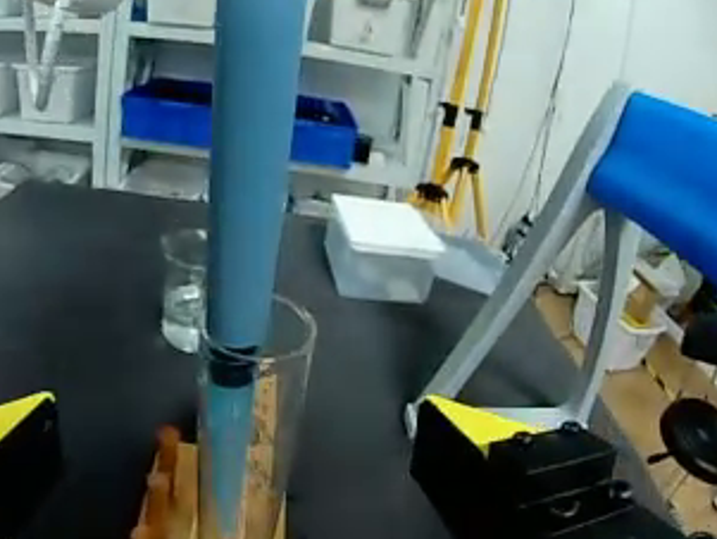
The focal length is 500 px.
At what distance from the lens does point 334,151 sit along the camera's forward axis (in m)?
1.728

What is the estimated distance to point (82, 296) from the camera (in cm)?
40.6

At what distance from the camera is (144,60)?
1.885 metres

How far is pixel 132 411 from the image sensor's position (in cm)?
31.1

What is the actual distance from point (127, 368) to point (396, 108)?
2105 mm

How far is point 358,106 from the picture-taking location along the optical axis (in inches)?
87.95

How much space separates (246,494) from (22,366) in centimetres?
30.6

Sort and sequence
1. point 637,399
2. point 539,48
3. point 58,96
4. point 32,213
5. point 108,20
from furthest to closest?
point 539,48
point 637,399
point 58,96
point 108,20
point 32,213

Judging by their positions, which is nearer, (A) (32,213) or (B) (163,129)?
(A) (32,213)

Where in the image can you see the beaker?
(186, 294)

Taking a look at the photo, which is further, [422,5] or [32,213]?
[422,5]

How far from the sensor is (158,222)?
578 mm

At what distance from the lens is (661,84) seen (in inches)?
96.11

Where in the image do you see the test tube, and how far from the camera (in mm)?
(256,482), 97 mm

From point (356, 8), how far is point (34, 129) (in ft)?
4.222

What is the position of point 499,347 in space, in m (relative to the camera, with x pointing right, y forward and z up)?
(0.146, 0.500, -0.079)

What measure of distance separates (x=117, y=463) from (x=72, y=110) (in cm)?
178.2

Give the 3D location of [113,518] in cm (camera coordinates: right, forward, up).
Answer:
(-12.8, 23.4, -14.5)

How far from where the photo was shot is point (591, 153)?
27.5 centimetres
